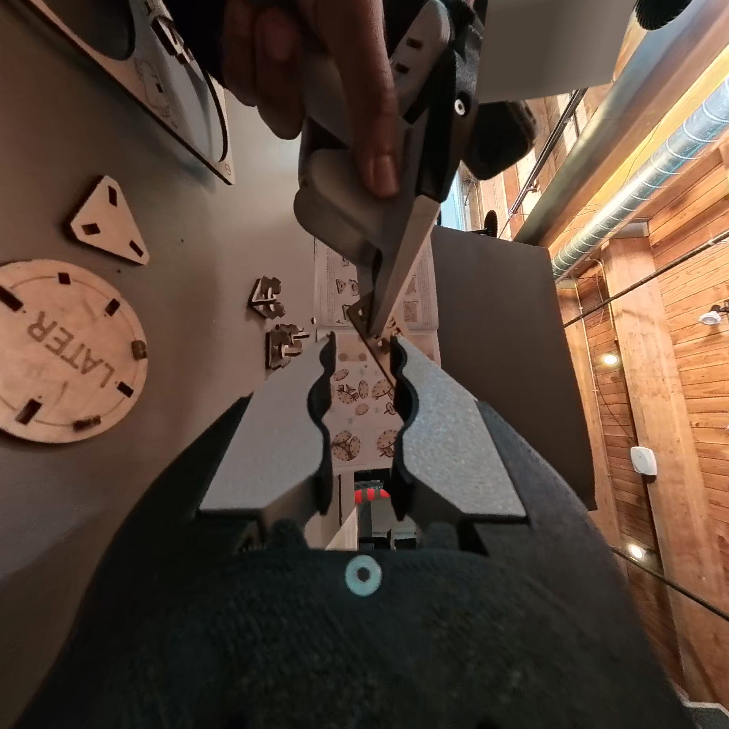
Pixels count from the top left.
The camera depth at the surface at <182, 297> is 6in.
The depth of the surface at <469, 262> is 20in.
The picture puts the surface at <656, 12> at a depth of 46in.
